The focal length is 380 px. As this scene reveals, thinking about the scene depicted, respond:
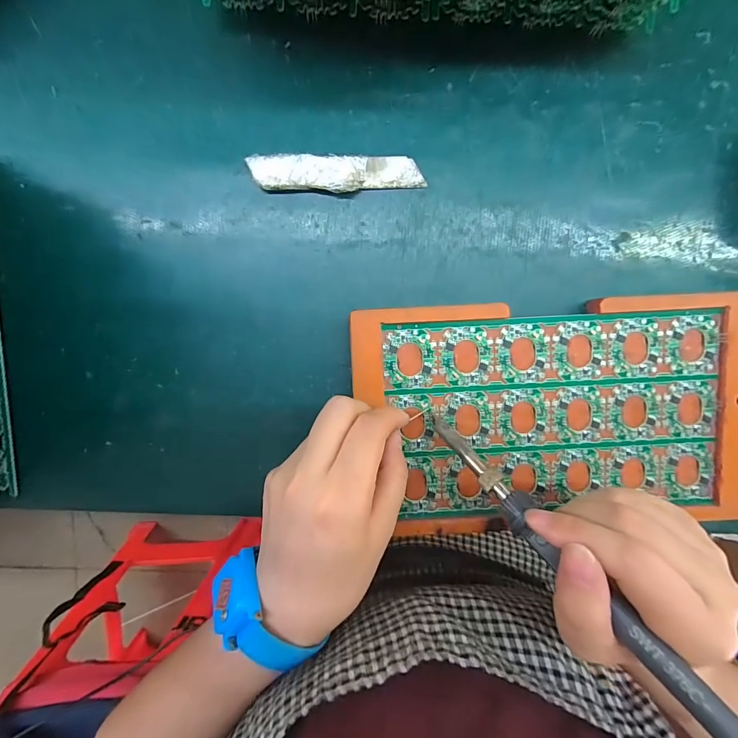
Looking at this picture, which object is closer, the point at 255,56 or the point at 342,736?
the point at 342,736

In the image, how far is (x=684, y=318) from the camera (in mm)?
226

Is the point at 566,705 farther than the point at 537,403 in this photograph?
No

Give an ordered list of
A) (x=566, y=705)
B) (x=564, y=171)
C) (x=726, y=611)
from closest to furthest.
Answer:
1. (x=726, y=611)
2. (x=566, y=705)
3. (x=564, y=171)

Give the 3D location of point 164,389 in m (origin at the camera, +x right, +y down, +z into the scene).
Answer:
(-0.129, 0.013, 0.238)

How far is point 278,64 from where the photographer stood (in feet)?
0.72

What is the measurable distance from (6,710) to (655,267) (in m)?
0.93

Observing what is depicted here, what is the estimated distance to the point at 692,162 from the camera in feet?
0.74

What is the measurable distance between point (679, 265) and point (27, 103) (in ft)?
1.30

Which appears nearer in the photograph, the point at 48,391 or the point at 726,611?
the point at 726,611

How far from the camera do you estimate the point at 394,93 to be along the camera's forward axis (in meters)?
0.22

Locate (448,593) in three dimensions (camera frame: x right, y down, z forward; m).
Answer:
(0.047, 0.132, 0.223)

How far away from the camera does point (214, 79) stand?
221mm

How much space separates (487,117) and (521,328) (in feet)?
0.41

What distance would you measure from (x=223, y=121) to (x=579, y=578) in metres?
0.29

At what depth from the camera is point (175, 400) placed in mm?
240

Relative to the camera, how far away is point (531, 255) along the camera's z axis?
232 mm

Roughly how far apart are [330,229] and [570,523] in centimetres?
19.9

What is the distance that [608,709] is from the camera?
18.1cm

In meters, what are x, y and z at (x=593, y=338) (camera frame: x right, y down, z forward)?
(0.135, -0.018, 0.227)

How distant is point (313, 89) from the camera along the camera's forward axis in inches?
8.63

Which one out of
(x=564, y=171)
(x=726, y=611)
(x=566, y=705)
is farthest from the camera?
(x=564, y=171)

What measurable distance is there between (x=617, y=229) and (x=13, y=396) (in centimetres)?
38.5
